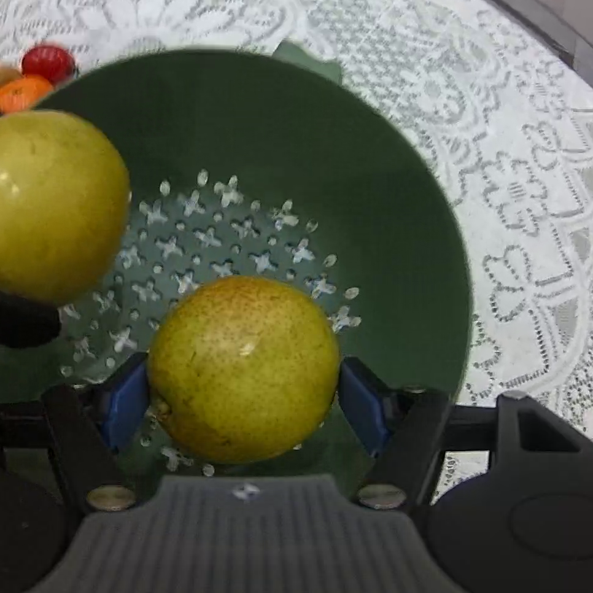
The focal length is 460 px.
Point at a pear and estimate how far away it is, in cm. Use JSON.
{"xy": [243, 367], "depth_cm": 11.5}
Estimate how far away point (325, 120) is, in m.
0.196
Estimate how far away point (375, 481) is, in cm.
6.1
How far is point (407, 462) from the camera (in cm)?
6.6
